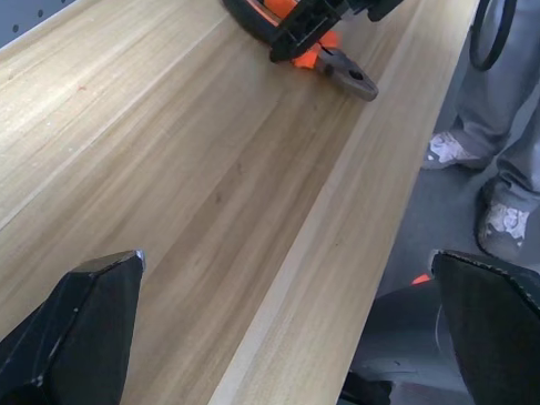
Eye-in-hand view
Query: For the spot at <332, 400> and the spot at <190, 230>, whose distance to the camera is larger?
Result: spot at <190, 230>
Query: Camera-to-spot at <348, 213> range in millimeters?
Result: 279
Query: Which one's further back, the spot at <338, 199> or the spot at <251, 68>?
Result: spot at <251, 68>
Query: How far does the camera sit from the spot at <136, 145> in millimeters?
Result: 273
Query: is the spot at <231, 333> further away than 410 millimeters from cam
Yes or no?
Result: No.
